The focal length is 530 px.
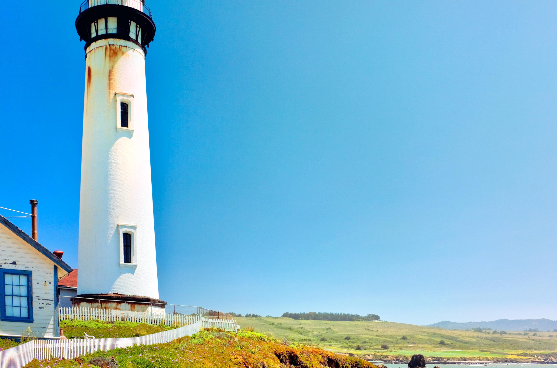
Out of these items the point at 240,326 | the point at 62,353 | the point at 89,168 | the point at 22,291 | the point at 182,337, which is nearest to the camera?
the point at 62,353

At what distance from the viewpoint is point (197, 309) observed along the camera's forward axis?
30023mm

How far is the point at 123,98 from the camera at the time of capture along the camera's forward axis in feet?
94.4

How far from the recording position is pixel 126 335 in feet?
72.3

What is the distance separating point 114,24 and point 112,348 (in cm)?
1885

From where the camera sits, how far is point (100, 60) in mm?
29046

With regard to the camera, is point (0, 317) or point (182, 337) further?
point (182, 337)

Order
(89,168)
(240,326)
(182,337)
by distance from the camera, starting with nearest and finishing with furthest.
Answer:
1. (182,337)
2. (89,168)
3. (240,326)

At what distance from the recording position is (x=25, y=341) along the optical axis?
1767 cm

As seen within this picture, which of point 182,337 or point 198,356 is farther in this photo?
point 182,337

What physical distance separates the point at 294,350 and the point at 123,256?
975 cm

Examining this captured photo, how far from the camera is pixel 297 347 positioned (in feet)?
92.5

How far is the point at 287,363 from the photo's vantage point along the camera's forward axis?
24.6 m

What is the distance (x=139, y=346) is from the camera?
19275mm

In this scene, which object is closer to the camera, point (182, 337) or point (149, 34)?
point (182, 337)

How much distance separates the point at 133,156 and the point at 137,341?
11647mm

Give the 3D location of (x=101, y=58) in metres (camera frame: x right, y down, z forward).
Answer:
(-9.73, -6.92, 29.06)

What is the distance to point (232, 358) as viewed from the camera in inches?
821

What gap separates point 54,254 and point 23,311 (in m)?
2.10

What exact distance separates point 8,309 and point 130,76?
15252 millimetres

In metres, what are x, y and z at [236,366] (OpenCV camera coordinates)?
(-1.59, 6.86, 20.29)

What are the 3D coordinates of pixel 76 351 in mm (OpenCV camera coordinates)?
(-6028, 4990, 15932)

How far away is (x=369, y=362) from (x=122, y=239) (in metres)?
15.8
